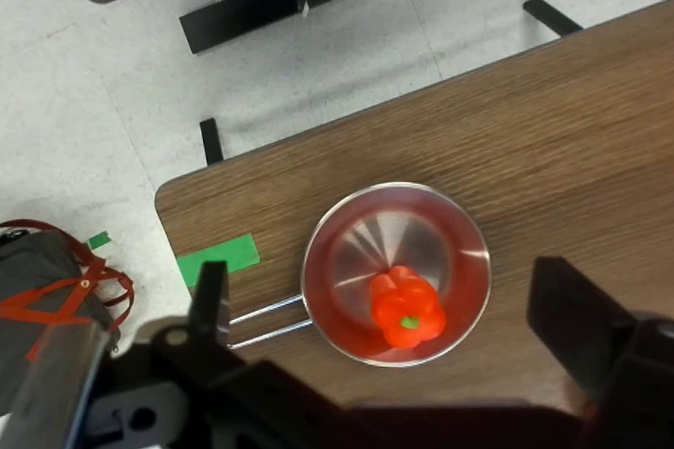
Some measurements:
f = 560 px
Is the pepper's width under 30 mm? Yes or no?
Answer:
no
What's the z-distance of the pepper from the camera?
Answer:
I'd say 395 mm.
